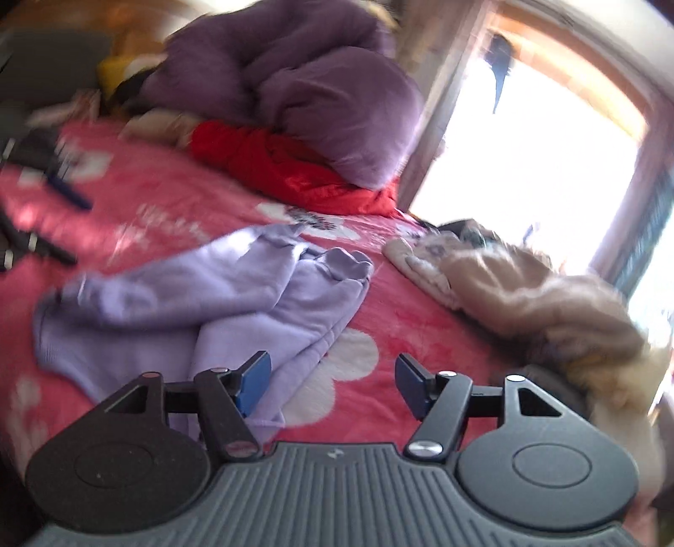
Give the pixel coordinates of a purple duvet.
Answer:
(320,97)

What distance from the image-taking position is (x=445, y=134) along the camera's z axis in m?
1.959

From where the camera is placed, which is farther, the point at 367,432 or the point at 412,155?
the point at 412,155

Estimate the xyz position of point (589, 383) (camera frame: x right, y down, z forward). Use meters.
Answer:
(0.366, 0.139, 0.320)

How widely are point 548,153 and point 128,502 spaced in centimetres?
362.8

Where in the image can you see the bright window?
(527,160)

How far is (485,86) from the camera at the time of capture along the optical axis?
2.112 metres

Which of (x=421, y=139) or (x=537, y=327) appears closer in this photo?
(x=537, y=327)

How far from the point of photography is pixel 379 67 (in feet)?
2.088

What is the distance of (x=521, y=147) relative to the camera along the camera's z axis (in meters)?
2.589

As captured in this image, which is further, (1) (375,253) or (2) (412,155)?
(2) (412,155)

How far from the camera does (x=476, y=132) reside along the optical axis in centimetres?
258.3

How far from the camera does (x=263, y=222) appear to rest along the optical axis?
560 mm

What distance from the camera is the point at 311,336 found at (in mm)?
311

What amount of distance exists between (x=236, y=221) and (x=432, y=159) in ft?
6.319

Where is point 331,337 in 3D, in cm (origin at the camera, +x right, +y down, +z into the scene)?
(0.0, 5.8, 35.5)

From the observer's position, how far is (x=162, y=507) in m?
0.036

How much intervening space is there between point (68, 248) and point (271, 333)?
277 millimetres

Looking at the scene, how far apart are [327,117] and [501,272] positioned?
20.06 inches
